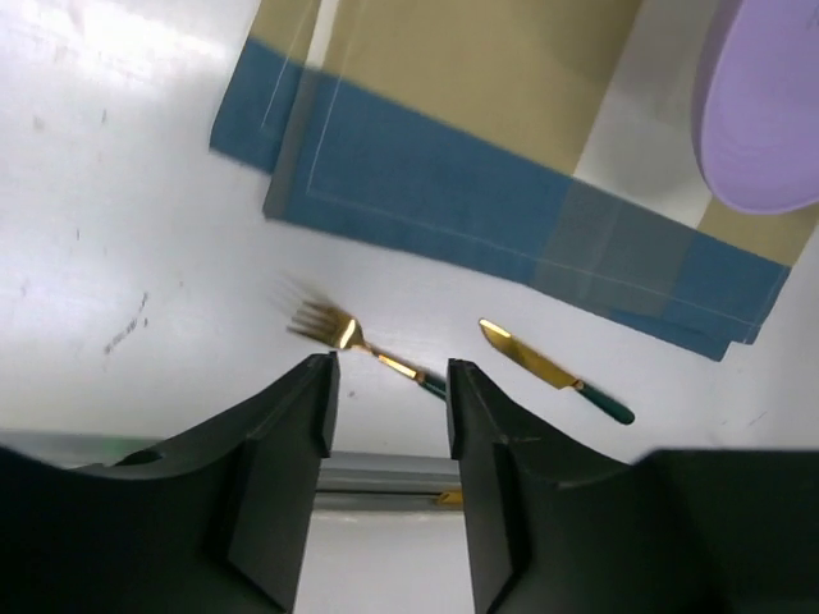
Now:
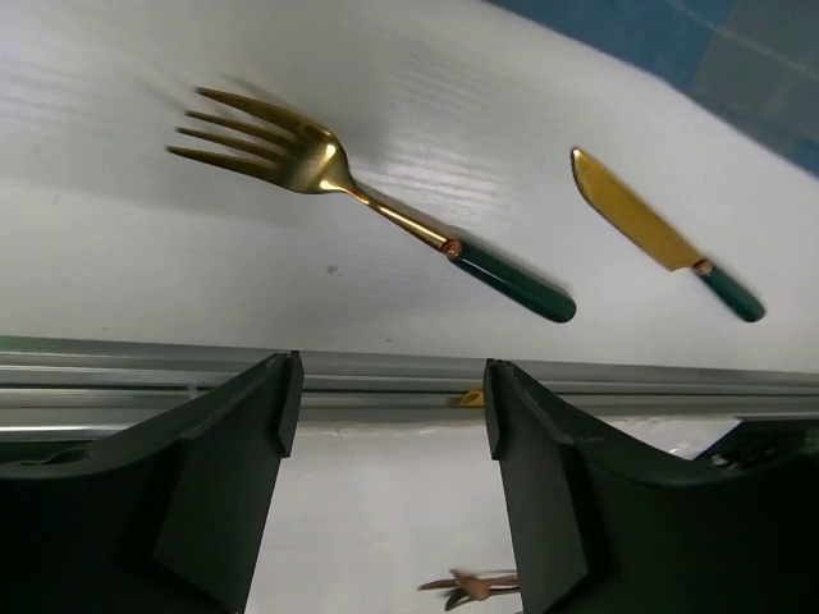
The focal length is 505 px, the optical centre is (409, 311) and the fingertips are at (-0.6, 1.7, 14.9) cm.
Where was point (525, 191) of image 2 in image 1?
[457, 343]
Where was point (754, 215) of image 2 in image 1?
[599, 351]
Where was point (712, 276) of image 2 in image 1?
[586, 391]
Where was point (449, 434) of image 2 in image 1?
[432, 521]
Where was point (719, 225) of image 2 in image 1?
[580, 358]
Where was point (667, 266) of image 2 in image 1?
[555, 386]
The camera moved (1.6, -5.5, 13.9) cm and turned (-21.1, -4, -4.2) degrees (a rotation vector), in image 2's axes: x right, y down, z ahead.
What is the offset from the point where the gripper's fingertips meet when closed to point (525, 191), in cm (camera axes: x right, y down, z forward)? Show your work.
Same point in image 1: (457, 343)
Lens distortion: small
Corrected for the turn = (457, 343) rotated by (21.1, 4, 4.2) degrees = (501, 157)
Shift in y = 157 - 191 = -34 px
Pixels from centre = 157 - 311 = -154 px
Depth = (focal length × move down - pixels from centre × move ahead) / shift = (505 × (-5.5) - (-154) × 13.9) / (-34) = (-2777.5 - (-2140.6)) / (-34) = -636.9 / (-34) = 18.7 cm
Right of the camera = (x - centre x) × depth / focal length = (525 - 409) × 18.7 / 505 = 4.3 cm
Down from the camera = (y - centre y) × depth / focal length = (191 - 311) × 18.7 / 505 = -4.4 cm
From the fingertips = (right, down, depth) - fingertips = (4.3, -4.4, 18.7) - (-0.6, 1.7, 14.9) = (4.9, -6.1, 3.8) cm
Between the fingers? no
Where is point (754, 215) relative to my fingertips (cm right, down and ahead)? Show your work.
Same point in image 1: (599, 351)
Lens distortion: small
Corrected for the turn = (599, 351) rotated by (21.1, 4, 4.2) degrees = (652, 176)
Shift in x = 652 - 754 = -102 px
Pixels from centre = 652 - 409 = 243 px
Depth = (focal length × move right - pixels from centre × move ahead) / shift = (505 × 1.6 - 243 × 13.9) / (-102) = (808 - 3377.7) / (-102) = -2569.7 / (-102) = 25.2 cm
Right of the camera ≈ 17.5 cm
Down from the camera ≈ -4.9 cm
From the fingertips = (right, down, depth) - fingertips = (17.5, -4.9, 25.2) - (-0.6, 1.7, 14.9) = (18.1, -6.6, 10.3) cm
Between the fingers? no
